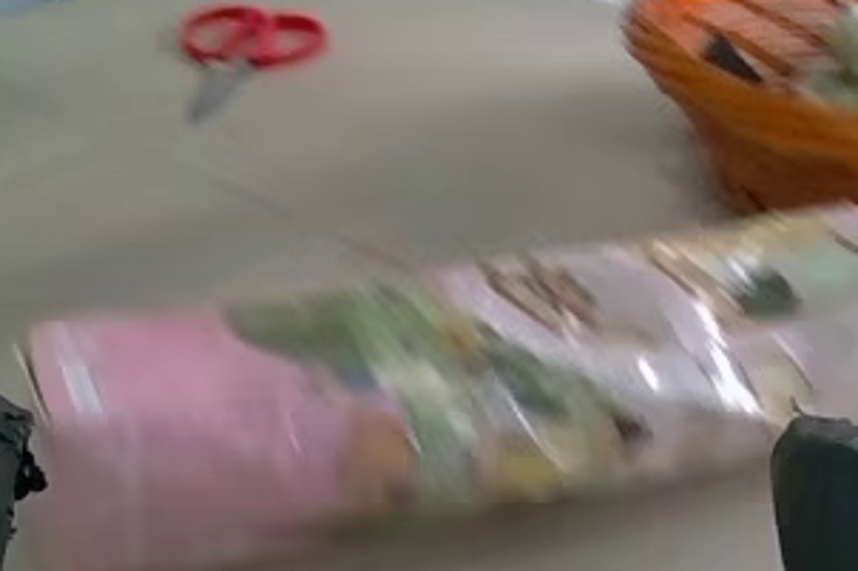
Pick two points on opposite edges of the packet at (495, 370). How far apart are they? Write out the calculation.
Physical size ≈ 6.6 cm
Opposite edges: (474, 262), (522, 505)
Apparent size = √((522 − 474)² + (505 − 262)²) = 248 px
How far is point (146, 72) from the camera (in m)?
0.581
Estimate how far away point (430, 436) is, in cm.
25.7
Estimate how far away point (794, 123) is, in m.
0.348
